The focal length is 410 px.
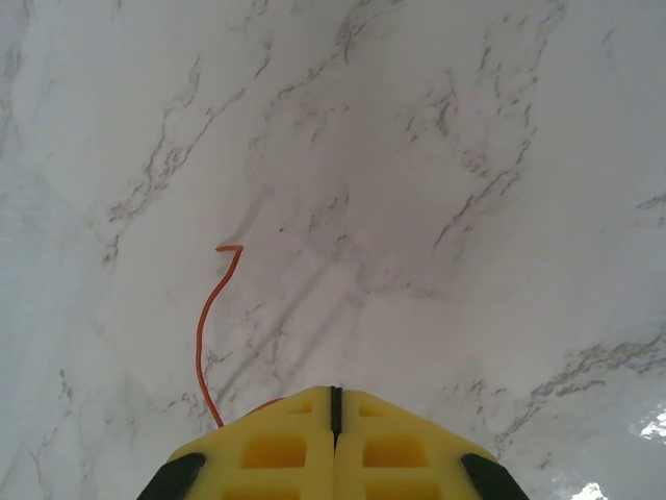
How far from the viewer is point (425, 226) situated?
0.427ft

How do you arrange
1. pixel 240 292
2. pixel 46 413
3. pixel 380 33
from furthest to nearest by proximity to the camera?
pixel 46 413
pixel 240 292
pixel 380 33

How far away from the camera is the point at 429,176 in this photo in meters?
0.13

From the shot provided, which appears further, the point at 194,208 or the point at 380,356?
the point at 194,208

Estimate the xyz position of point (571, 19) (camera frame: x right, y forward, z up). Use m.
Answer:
(0.066, 0.112, 0.064)

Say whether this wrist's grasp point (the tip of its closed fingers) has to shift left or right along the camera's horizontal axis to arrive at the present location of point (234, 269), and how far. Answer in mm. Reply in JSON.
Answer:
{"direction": "left", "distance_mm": 38}

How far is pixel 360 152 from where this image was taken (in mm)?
137

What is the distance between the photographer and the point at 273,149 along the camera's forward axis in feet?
0.49

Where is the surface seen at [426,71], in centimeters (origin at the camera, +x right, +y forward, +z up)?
(2.9, 12.7, 5.6)

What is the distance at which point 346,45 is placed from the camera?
136 mm

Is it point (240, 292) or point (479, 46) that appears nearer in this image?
point (479, 46)

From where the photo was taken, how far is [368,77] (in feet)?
0.44

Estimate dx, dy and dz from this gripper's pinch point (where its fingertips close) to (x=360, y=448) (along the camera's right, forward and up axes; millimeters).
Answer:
(4, -26, 3)

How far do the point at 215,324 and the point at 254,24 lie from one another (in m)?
0.11

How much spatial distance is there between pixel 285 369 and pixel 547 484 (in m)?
0.09

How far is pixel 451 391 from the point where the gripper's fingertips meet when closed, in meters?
0.05

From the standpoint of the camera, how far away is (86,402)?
0.637 feet

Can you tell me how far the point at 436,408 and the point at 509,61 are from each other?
0.354ft

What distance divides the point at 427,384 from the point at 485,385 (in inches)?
0.70

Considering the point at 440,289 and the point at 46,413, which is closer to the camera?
the point at 440,289

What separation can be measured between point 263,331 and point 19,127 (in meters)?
0.16

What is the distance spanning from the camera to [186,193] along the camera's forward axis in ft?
0.54

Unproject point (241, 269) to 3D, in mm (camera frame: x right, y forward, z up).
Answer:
(-35, 157, -6)

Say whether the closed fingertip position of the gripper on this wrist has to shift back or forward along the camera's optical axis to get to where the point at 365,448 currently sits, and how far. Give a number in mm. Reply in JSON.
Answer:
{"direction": "back", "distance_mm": 23}

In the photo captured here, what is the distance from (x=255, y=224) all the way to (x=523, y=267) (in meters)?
0.09

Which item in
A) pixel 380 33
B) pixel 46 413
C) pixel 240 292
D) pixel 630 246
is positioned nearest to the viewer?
pixel 630 246

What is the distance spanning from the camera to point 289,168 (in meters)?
0.15
